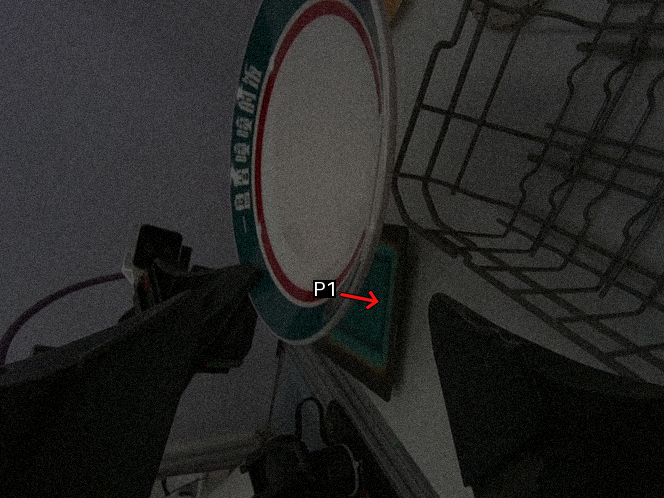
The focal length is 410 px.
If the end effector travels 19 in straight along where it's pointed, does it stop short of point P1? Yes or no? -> no
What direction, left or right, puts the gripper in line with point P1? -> right
